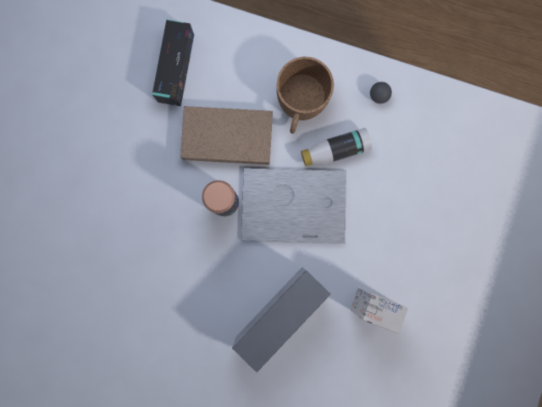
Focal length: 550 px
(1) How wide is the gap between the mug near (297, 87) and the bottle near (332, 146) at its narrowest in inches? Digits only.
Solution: 1.3
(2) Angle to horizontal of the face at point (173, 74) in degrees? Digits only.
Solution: 0
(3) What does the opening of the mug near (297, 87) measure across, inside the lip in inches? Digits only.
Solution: 3.6
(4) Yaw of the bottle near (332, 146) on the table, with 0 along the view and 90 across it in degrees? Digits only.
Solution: 69
